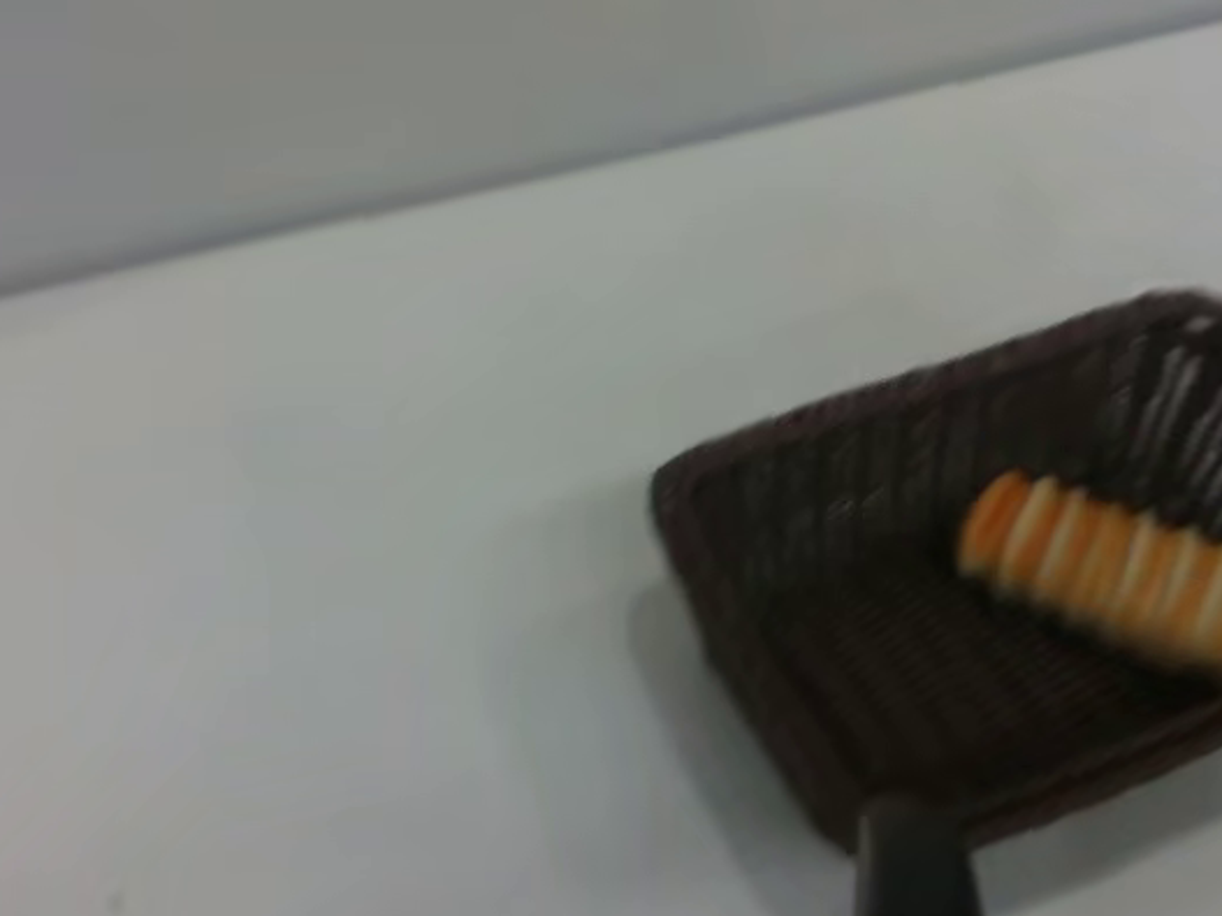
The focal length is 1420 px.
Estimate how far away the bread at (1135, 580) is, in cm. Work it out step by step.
True size ≈ 5.4 cm
Edges: (1113, 643), (1157, 523)
Size in pixels = √((1157 - 1113)² + (643 - 523)²) = 128 px
Distance = focal length · true size / size in pixels = 1420 · 5.4 / 128 = 59.9 cm
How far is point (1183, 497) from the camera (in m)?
0.66
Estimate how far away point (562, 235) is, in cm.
80.4
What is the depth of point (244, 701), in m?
0.61
